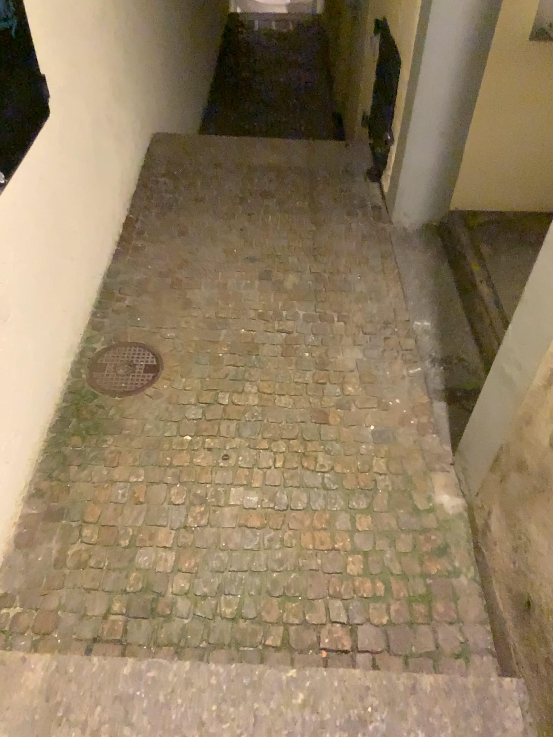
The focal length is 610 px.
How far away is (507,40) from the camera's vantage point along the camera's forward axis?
2438 mm

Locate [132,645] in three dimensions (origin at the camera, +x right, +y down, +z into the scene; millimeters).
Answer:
(-388, 772, 1652)

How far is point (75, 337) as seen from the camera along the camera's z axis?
2.38m

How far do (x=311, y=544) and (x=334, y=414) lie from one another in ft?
1.73

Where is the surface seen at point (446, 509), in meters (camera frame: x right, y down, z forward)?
(0.55, 0.48, 1.95)

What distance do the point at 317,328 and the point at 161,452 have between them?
0.86 metres

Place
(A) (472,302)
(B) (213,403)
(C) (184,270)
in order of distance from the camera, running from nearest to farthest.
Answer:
(B) (213,403) → (A) (472,302) → (C) (184,270)

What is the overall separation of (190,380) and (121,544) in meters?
0.71

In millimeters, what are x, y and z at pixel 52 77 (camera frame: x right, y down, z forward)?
(-742, -940, 2018)

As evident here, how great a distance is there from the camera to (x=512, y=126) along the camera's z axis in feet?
8.81

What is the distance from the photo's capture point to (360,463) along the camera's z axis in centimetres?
208

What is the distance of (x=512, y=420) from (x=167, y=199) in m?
2.30

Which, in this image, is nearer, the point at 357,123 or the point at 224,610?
the point at 224,610

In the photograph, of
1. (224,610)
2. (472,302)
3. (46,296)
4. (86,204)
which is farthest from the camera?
(472,302)

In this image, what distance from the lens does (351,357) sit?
2.45 metres

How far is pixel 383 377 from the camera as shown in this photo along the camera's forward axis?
2375 millimetres

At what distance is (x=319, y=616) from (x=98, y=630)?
62 centimetres

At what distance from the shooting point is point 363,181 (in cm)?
344

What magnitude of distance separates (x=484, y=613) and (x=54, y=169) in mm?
1943

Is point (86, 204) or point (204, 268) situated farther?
point (204, 268)

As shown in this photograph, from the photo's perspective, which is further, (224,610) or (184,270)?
(184,270)

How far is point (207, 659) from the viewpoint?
1564 millimetres

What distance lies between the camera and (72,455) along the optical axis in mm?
2096
